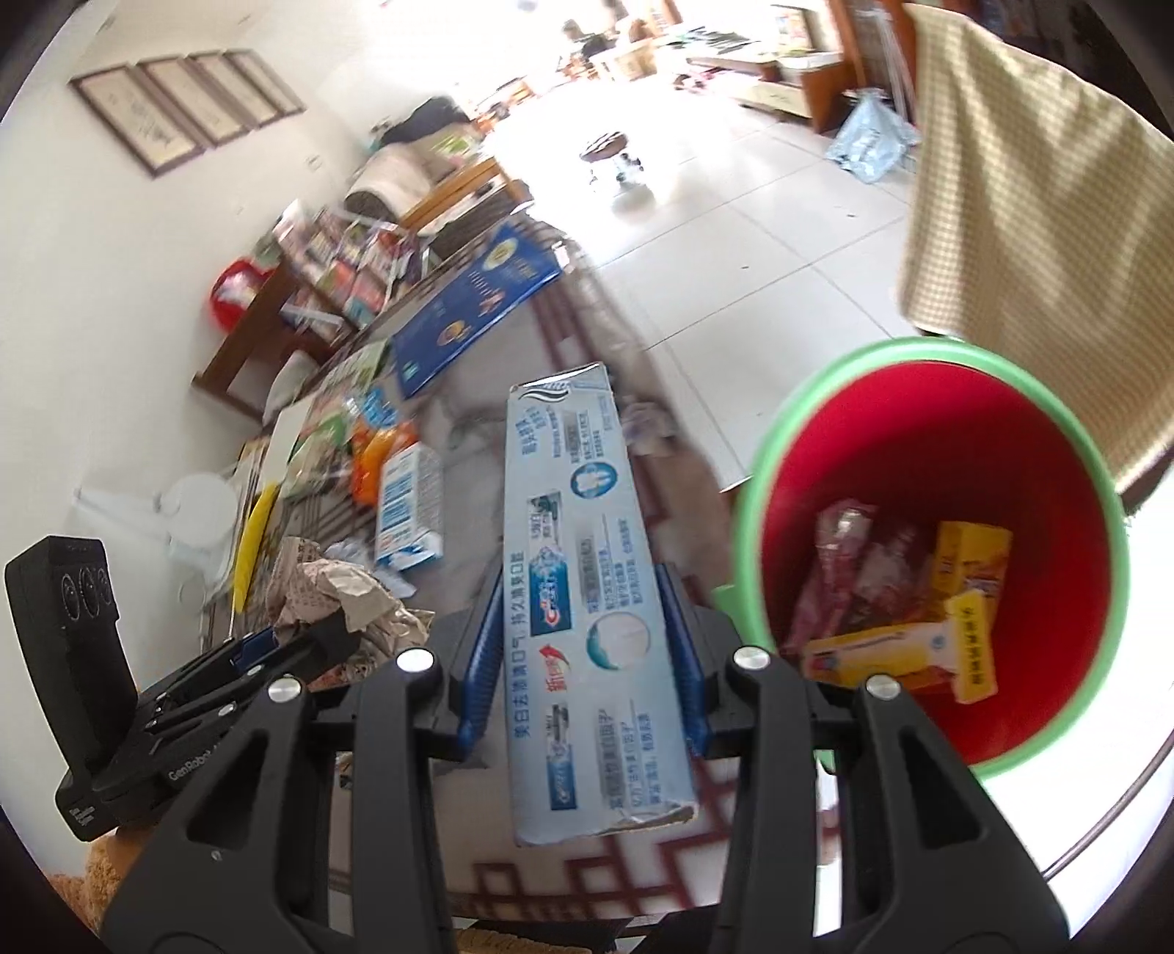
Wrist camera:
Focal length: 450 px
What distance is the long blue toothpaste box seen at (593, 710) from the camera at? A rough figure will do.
It's 8 centimetres away.
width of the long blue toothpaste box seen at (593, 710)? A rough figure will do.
About 4 centimetres.
